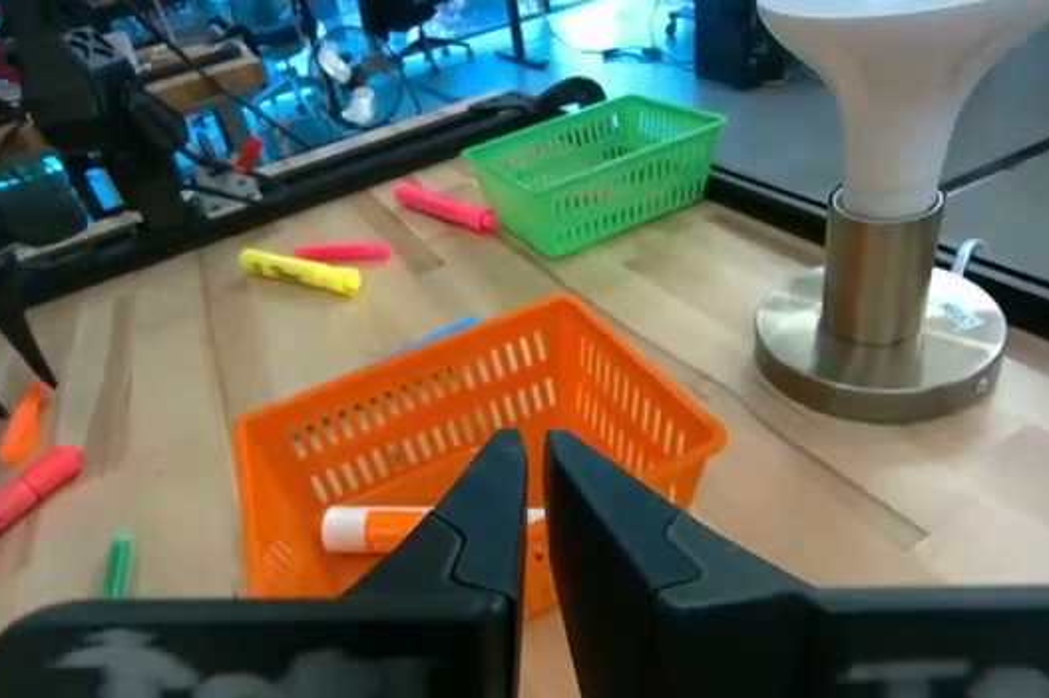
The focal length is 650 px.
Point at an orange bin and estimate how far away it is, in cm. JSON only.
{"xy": [369, 440], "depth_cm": 27.8}
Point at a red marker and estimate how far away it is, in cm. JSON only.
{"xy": [452, 209], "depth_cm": 49.9}
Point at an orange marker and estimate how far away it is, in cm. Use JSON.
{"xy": [18, 440], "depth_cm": 37.3}
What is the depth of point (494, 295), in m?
0.409
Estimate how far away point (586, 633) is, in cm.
8.0
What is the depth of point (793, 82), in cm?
311.1
